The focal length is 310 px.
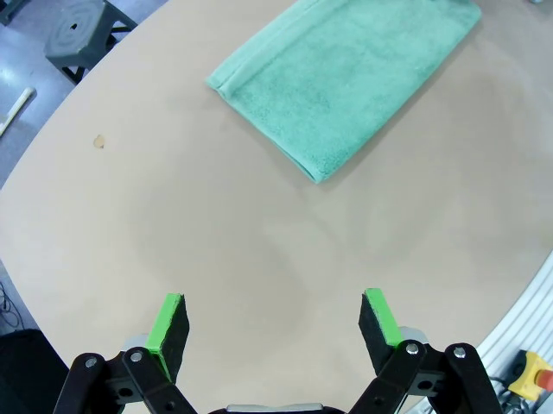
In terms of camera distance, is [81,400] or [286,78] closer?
[81,400]

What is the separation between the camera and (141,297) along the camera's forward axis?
1.066 ft

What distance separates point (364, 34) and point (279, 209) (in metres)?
0.232

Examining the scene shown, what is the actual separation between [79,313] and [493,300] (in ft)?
1.676

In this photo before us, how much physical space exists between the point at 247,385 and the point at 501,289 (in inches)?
12.63

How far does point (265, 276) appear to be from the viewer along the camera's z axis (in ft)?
1.045

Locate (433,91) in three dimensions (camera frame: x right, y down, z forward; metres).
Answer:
(0.184, -0.141, 0.316)

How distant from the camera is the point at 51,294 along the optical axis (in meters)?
0.332

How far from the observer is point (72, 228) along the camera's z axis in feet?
1.094

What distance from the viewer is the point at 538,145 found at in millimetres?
305

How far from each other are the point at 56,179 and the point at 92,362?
1.147ft

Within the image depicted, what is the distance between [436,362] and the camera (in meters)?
0.090

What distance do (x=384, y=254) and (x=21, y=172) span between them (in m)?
0.490

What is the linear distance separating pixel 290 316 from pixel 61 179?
1.075 ft

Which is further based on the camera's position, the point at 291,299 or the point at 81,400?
the point at 291,299

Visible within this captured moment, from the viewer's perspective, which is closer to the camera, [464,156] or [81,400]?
[81,400]

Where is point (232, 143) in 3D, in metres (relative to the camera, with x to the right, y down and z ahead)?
(-0.045, -0.073, 0.326)

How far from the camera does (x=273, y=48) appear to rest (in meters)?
0.327

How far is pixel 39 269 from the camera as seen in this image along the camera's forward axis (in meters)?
0.335

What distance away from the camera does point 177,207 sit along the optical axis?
327 mm

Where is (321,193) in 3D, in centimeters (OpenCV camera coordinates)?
(4.8, -1.9, 31.9)
